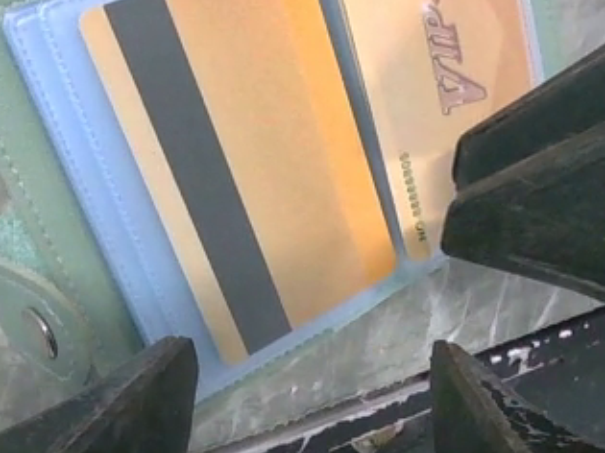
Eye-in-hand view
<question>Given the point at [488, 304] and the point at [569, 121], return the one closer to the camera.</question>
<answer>Comparing the point at [488, 304] with the point at [569, 121], the nearer to the camera is the point at [569, 121].</answer>
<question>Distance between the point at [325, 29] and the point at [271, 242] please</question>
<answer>Going straight from the point at [325, 29] to the point at [271, 242] covers 52 mm.</answer>
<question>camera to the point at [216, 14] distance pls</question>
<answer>The point at [216, 14] sits 166 mm from the camera.</answer>
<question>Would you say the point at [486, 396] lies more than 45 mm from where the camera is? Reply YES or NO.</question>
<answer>YES.</answer>
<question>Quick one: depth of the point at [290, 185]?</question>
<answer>The camera depth at the point at [290, 185] is 181 mm.</answer>
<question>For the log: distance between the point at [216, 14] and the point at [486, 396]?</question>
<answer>The distance of the point at [216, 14] from the point at [486, 396] is about 102 mm.</answer>
